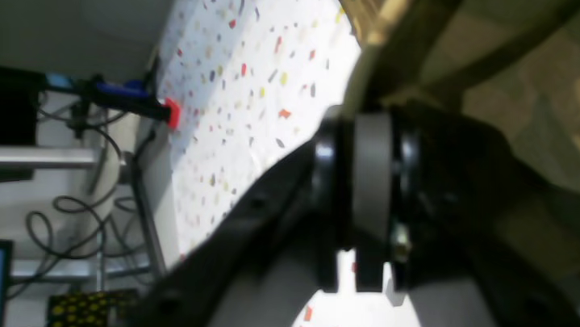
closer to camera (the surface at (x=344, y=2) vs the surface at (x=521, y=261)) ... The surface at (x=521, y=261)
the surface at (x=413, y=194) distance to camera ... 8.9 cm
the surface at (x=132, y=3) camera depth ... 61.9 cm
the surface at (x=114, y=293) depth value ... 91.2 cm
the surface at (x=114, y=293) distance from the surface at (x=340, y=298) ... 78.0 cm
